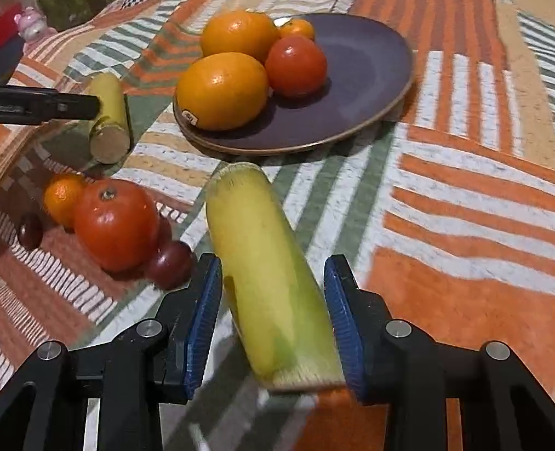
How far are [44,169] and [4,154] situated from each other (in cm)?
13.3

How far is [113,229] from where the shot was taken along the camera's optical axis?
0.492 feet

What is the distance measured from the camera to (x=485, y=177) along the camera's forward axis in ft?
0.57

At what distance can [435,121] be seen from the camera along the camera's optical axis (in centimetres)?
20.2

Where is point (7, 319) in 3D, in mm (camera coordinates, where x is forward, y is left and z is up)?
(153, 162, -64)

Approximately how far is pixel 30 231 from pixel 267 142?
0.18 meters

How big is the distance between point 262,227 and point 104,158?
0.17 m

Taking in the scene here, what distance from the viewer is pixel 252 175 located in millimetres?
154

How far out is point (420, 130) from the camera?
7.81 inches

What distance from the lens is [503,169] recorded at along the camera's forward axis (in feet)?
0.57

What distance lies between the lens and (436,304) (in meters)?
0.14

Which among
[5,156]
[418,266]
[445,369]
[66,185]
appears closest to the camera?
[445,369]

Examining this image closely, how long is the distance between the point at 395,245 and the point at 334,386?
72 mm

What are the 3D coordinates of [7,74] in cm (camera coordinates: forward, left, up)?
(72.6, 84.5, 43.7)

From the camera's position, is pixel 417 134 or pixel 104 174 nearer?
pixel 417 134

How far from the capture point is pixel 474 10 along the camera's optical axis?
0.939 ft

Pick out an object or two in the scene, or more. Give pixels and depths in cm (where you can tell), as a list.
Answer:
- purple plate [362,83]: 22.4 cm
- tomato [116,223]: 15.1 cm
- patchwork striped cloth [472,160]: 18.2 cm
- small tangerine [297,28]

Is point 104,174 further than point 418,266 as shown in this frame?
Yes
